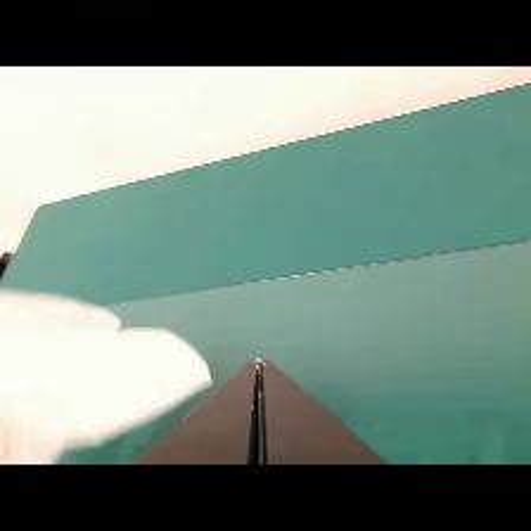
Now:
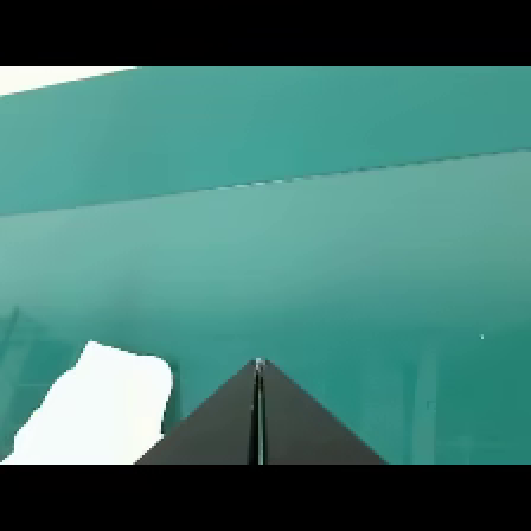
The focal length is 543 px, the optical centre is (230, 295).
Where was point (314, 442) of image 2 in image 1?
on the gripper
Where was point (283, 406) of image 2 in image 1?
on the gripper
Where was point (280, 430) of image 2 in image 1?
on the gripper
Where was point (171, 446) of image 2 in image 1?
on the gripper
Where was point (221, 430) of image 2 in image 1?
on the gripper
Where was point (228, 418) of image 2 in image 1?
on the gripper
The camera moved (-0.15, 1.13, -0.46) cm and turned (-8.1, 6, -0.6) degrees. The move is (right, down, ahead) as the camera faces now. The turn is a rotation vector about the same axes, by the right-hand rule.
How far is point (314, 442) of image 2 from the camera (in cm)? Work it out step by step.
Same point in image 1: it moves with the camera, so can't triangulate
Depth by eye ≈ 11.1 cm
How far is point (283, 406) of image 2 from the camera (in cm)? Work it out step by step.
Same point in image 1: it moves with the camera, so can't triangulate
Depth by eye ≈ 13.2 cm
